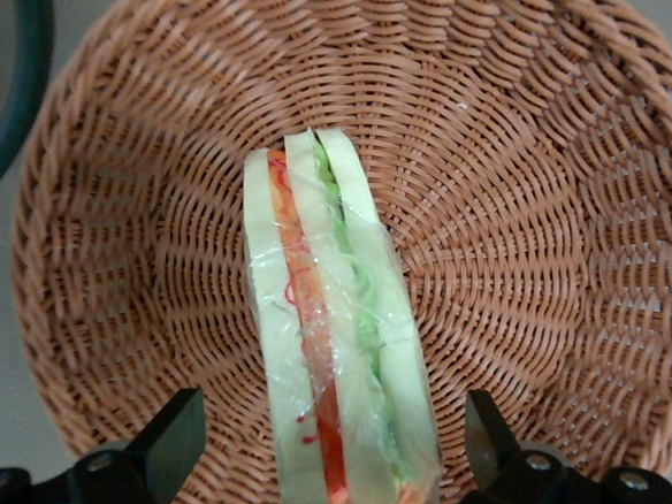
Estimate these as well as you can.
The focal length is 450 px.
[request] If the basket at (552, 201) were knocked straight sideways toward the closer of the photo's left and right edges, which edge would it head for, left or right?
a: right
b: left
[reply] a
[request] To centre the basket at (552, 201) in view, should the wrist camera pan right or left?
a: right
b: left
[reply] a
